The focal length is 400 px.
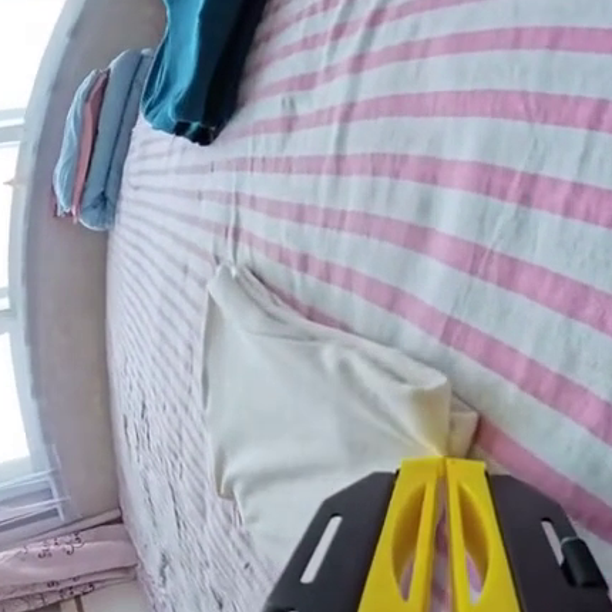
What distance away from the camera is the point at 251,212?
41.8 centimetres

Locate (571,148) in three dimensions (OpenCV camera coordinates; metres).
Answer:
(0.095, -0.071, 0.137)

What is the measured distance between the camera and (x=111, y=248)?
1.547m

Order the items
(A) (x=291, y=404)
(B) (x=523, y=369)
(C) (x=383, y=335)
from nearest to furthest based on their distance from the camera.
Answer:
(B) (x=523, y=369), (C) (x=383, y=335), (A) (x=291, y=404)

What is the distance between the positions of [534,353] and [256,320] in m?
0.209

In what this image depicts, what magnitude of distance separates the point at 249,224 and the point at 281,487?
9.99 inches

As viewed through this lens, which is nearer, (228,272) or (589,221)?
(589,221)

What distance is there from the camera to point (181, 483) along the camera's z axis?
76.4 centimetres

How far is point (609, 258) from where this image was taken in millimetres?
120

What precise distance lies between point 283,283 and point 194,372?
1.073 ft

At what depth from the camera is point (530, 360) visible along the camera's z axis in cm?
14.8

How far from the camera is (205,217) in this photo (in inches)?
21.67

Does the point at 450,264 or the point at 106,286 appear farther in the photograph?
the point at 106,286

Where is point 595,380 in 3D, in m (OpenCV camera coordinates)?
(0.105, 0.021, 0.120)

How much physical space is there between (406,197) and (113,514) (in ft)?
8.389

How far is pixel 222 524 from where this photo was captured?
21.44 inches

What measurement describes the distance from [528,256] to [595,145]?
5.4cm

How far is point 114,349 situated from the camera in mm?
1541

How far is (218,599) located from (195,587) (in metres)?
0.212

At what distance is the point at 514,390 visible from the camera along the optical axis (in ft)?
0.502

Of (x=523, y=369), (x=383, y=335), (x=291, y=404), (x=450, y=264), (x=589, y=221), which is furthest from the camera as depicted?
(x=291, y=404)

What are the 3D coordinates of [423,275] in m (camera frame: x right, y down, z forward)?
(0.060, -0.018, 0.210)
